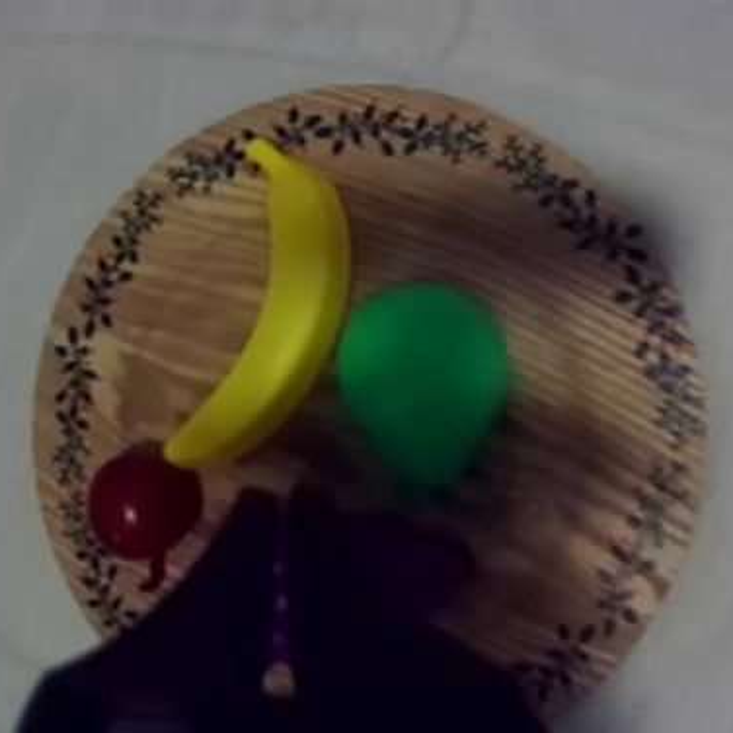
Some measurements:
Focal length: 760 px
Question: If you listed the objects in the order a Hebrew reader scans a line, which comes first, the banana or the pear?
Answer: the pear

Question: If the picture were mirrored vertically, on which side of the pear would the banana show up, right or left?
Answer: left

